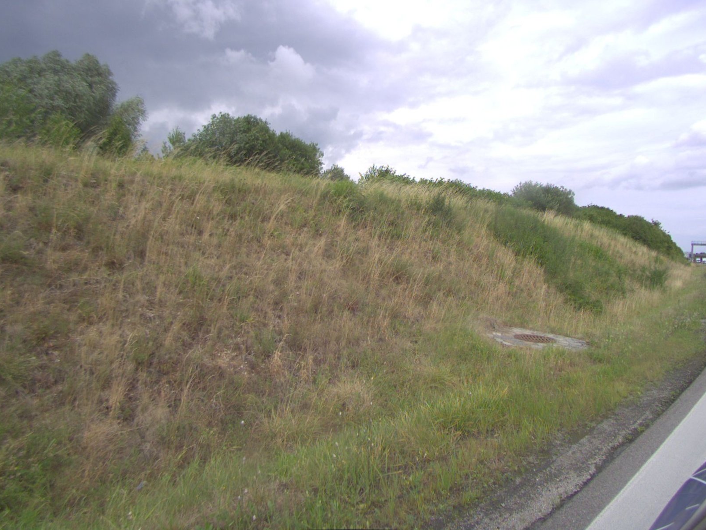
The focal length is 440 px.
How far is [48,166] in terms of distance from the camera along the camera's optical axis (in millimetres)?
7356

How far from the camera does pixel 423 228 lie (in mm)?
13148

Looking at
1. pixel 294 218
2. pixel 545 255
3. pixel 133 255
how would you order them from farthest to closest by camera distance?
pixel 545 255 > pixel 294 218 > pixel 133 255

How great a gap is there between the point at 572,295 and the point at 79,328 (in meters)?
13.6

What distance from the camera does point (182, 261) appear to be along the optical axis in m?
6.93

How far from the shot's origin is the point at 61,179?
732 cm

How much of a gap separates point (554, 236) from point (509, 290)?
347 inches

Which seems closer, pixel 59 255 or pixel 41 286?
pixel 41 286

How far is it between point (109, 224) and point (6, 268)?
5.48 ft

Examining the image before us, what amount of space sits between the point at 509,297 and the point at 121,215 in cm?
947

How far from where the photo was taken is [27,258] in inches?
223

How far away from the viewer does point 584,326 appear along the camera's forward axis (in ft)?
33.9

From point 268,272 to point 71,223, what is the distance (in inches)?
119

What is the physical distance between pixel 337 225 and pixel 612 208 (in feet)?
244

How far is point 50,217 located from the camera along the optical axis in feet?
20.9

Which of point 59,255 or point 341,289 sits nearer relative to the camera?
point 59,255

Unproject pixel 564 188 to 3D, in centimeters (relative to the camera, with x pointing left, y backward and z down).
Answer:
(-2838, -5873, -990)

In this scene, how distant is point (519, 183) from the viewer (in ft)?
188

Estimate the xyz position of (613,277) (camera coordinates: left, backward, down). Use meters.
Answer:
(-10.29, -17.35, 0.48)

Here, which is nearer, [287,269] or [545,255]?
[287,269]

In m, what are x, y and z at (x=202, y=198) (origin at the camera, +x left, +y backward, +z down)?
(2.95, -8.59, -1.26)

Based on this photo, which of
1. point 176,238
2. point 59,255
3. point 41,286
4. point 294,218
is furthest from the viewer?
point 294,218

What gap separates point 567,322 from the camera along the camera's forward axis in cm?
1125
